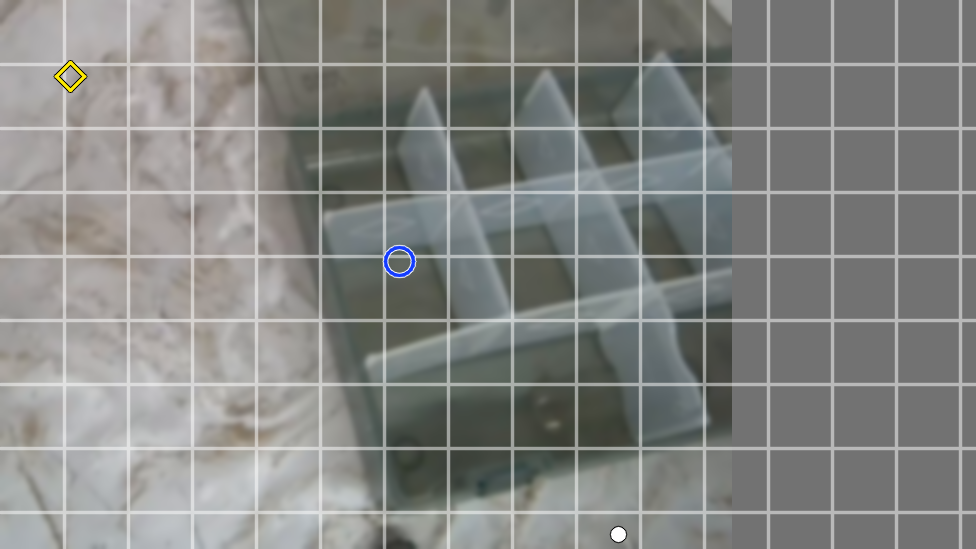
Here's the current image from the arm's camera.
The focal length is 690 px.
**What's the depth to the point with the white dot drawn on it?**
37.1 cm.

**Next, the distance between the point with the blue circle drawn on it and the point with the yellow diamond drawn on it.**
23.2 cm.

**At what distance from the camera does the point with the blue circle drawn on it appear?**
40.4 cm.

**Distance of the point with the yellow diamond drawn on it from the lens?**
40.5 cm.

